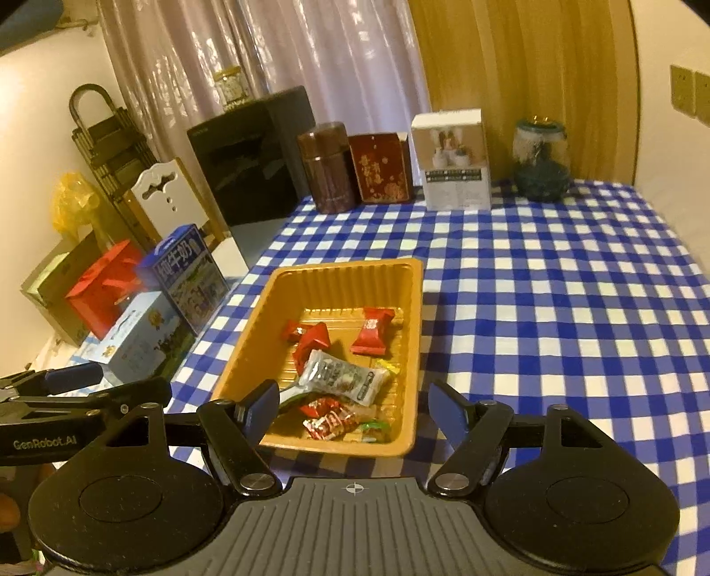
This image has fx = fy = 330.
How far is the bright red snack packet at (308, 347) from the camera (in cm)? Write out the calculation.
True size ≈ 5.7 cm
Opposite edges: (294, 361), (327, 330)
Apparent size = √((327 - 294)² + (361 - 330)²) = 45 px
Distance from the camera = focal length · true size / apparent size = 330 · 5.7 / 45 = 41.8 cm
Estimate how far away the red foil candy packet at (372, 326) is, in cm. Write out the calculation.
True size ≈ 6.3 cm
Opposite edges: (367, 355), (377, 308)
Apparent size = √((377 - 367)² + (355 - 308)²) = 48 px
Distance from the camera = focal length · true size / apparent size = 330 · 6.3 / 48 = 43.3 cm
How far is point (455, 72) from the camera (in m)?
0.539
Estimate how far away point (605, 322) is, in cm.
34.1
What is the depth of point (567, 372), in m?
0.314
